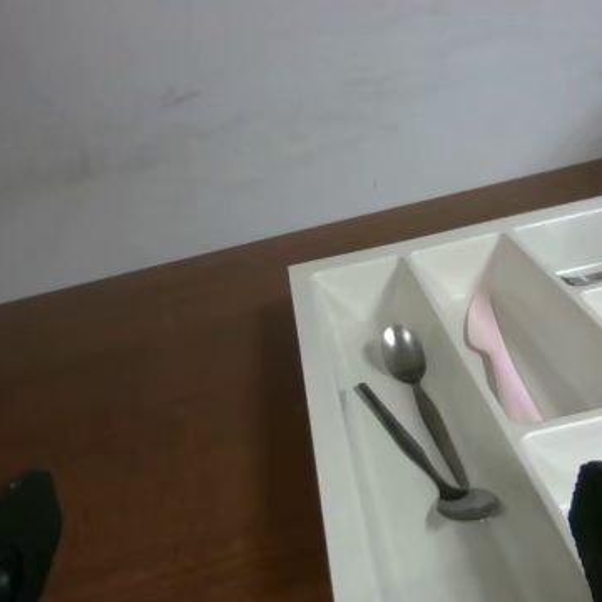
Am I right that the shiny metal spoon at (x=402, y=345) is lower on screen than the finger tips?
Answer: No.
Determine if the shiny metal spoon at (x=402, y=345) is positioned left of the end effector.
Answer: No.
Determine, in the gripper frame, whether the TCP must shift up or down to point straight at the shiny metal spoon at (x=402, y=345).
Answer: down
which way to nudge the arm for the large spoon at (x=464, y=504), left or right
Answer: right
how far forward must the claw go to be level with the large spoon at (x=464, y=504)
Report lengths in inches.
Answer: 5.1
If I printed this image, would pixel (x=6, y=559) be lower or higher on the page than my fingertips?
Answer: Lower.
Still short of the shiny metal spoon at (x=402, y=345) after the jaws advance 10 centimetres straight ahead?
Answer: Yes.
